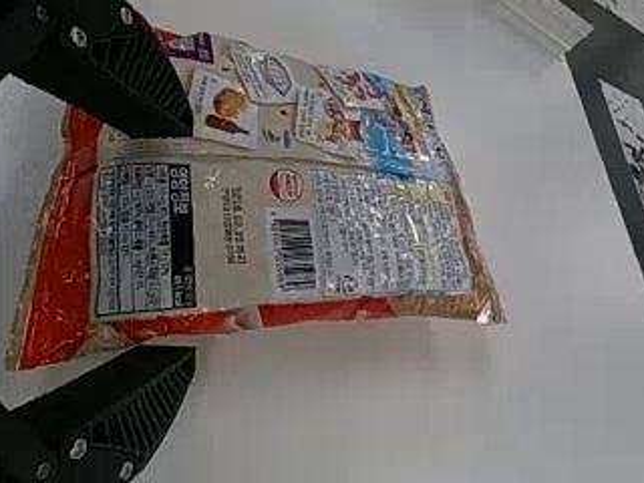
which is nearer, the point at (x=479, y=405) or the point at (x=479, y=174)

The point at (x=479, y=405), it seems.

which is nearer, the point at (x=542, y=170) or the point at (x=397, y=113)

The point at (x=397, y=113), it seems.

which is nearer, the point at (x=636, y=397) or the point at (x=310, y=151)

The point at (x=310, y=151), it seems.

